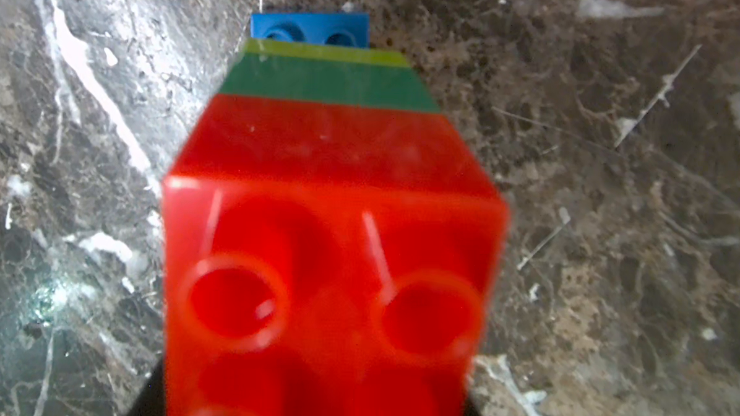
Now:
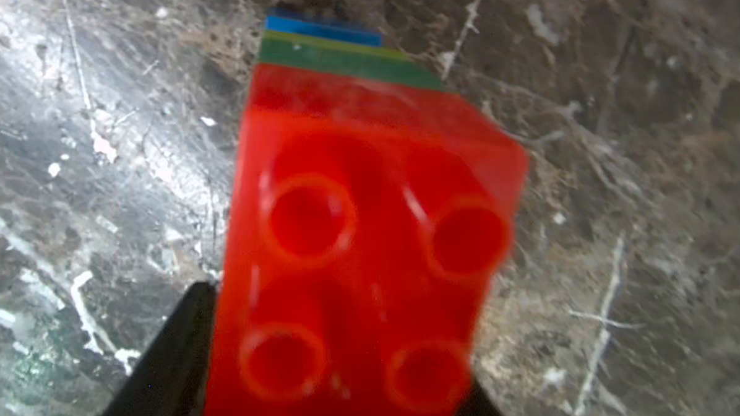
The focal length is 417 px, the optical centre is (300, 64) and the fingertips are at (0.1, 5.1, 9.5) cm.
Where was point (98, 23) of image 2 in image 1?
[286, 2]
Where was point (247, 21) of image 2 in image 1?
[426, 35]
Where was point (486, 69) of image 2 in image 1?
[666, 148]
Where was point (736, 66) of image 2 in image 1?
out of view
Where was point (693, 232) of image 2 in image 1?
out of view
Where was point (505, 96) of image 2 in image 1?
[681, 182]
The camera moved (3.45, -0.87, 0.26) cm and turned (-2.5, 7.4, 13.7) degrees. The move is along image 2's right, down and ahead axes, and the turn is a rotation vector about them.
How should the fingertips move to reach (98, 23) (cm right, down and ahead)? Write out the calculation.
In image 1: (286, 2)
Lens distortion: small
Without the rotation = (286, 2) rotated by (2.5, -7.4, -13.7) degrees = (215, -6)
Disparity in x = 215 - 98 = 117 px
Pixels from centre = 215 - 300 = -85 px
Depth = (focal length * move right - pixels from centre * move ahead) / disparity = (417 * 3.45 - (-85) * 0.26) / 117 = (1438.65 - (-22.1)) / 117 = 1460.75 / 117 = 12.5 cm
Right of the camera = (x - centre x) * depth / focal length = (98 - 300) * 12.5 / 417 = -6.1 cm
Down from the camera = (y - centre y) * depth / focal length = (23 - 64) * 12.5 / 417 = -1.2 cm
Offset = (right, down, depth) - fingertips = (-6.1, -1.2, 12.5) - (0.1, 5.1, 9.5) = (-6.2, -6.3, 3.0) cm
Would closing now pinch that exact spot? no
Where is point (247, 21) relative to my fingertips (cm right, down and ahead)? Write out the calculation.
In image 1: (426, 35)
Lens distortion: small
Without the rotation = (426, 35) rotated by (2.5, -7.4, -13.7) degrees = (358, -4)
Disparity in x = 358 - 247 = 111 px
Pixels from centre = 358 - 300 = 58 px
Depth = (focal length * move right - pixels from centre * move ahead) / disparity = (417 * 3.45 - 58 * 0.26) / 111 = (1438.65 - 15.08) / 111 = 1423.57 / 111 = 12.8 cm
Right of the camera = (x - centre x) * depth / focal length = (247 - 300) * 12.8 / 417 = -1.6 cm
Down from the camera = (y - centre y) * depth / focal length = (21 - 64) * 12.8 / 417 = -1.3 cm
Offset = (right, down, depth) - fingertips = (-1.6, -1.3, 12.8) - (0.1, 5.1, 9.5) = (-1.7, -6.4, 3.3) cm
Would closing now pinch that exact spot? no
